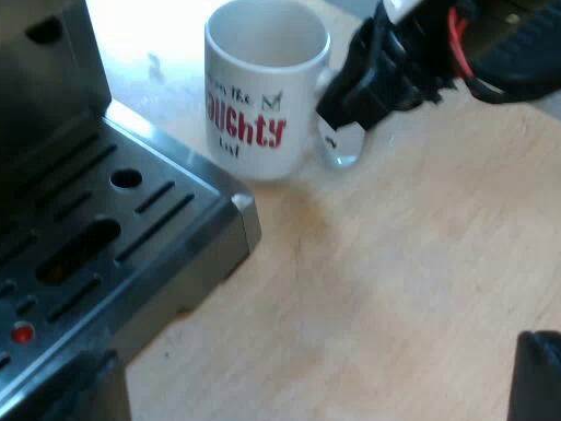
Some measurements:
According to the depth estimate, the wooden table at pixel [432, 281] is 18.2 inches from the camera.
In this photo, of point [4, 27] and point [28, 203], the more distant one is point [28, 203].
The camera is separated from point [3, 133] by 15.4 inches.
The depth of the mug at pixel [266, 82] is 15.9 inches.
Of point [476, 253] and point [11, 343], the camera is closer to point [11, 343].
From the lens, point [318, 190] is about 19.9 inches away.
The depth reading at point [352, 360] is 16.3 inches.
